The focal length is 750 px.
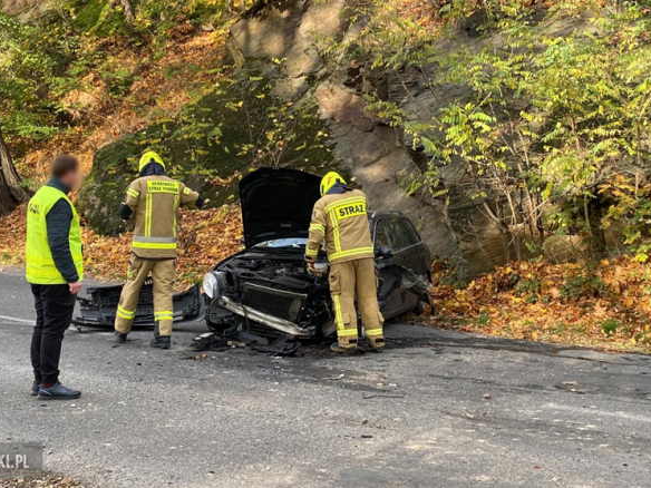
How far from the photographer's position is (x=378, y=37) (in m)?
12.9

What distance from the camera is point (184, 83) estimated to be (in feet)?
69.7

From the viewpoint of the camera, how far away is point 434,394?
6.41 metres

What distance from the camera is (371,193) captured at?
1480cm

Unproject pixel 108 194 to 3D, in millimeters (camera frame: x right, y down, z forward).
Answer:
(-5156, -1180, 17650)

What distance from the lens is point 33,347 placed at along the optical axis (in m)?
6.18

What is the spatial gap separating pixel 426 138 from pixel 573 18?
3.94m

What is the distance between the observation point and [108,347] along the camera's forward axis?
810 centimetres

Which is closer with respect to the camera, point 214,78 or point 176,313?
point 176,313

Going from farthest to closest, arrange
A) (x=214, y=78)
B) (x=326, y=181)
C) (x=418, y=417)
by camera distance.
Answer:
1. (x=214, y=78)
2. (x=326, y=181)
3. (x=418, y=417)

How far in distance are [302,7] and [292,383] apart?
48.0 feet

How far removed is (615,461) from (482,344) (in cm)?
377

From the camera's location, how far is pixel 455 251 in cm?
1270

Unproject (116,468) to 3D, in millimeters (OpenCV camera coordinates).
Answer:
(-1318, 1416, 4681)

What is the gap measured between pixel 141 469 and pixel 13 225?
16067mm

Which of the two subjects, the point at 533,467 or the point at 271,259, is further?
the point at 271,259

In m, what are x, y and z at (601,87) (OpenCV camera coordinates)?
(3.71, -2.11, 10.18)

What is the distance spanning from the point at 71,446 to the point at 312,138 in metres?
12.1

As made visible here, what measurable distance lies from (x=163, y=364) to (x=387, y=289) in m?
2.93

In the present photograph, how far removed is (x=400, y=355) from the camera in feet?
26.0

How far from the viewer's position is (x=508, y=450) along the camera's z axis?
5055 millimetres

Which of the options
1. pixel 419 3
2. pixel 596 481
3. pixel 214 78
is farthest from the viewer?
pixel 214 78

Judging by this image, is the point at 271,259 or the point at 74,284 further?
the point at 271,259
